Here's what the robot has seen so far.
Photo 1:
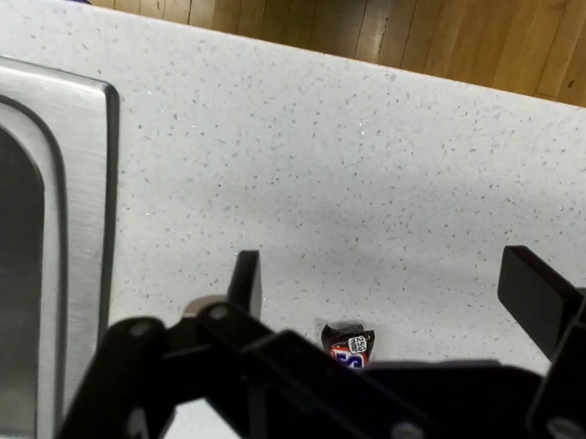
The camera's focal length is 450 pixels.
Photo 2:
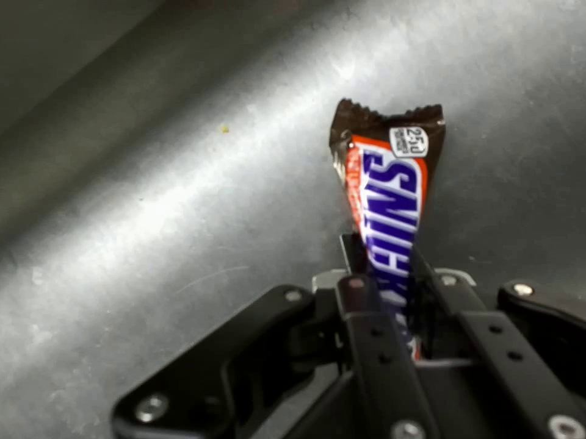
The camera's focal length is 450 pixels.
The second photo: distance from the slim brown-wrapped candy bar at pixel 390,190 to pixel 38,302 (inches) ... 6
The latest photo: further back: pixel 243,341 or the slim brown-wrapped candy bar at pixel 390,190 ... slim brown-wrapped candy bar at pixel 390,190
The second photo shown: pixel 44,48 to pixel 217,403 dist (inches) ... 4
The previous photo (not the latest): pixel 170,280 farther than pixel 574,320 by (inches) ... 8
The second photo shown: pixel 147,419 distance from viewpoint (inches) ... 3
